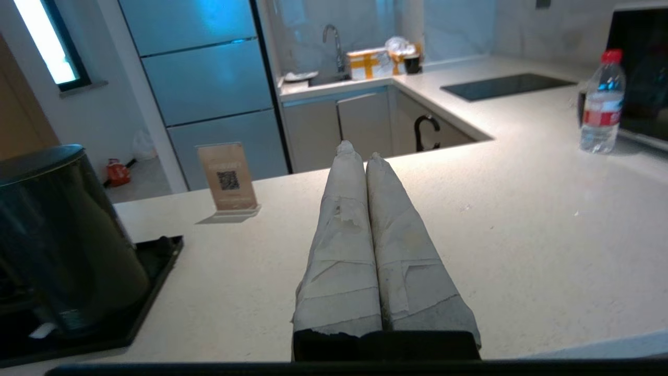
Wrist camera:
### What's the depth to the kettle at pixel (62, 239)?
40 cm

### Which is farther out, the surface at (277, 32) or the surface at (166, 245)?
the surface at (277, 32)

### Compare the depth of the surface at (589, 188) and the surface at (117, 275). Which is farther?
the surface at (589, 188)

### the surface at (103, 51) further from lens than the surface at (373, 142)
yes

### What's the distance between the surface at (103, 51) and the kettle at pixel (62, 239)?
450 cm

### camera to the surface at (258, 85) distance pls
184 cm

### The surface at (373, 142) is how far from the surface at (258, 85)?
77 cm

